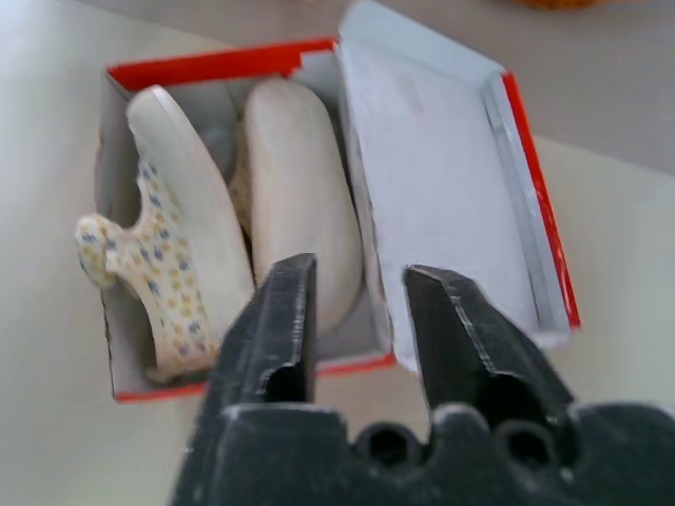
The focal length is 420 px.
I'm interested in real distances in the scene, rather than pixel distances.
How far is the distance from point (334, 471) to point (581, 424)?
36mm

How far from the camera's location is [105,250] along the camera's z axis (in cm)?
21.2

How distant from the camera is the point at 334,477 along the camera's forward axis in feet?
0.171

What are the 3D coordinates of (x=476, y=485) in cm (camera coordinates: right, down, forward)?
(1.8, 3.0, 5.3)

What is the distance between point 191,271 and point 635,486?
20.9cm

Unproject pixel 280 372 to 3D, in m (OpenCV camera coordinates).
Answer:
(-0.008, 0.018, 0.061)

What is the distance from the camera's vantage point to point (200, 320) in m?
0.221

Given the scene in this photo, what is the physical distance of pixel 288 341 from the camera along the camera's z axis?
6.4 centimetres

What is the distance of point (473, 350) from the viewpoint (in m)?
0.066

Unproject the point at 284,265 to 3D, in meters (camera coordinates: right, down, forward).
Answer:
(-0.010, 0.003, 0.085)

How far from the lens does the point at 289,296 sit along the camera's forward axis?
7.3 cm

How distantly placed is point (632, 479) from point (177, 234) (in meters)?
0.217

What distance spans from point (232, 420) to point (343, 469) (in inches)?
0.68

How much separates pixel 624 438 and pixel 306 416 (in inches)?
1.73

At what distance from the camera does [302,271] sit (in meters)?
0.081

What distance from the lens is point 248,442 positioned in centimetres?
5.6

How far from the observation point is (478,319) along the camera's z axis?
0.070m
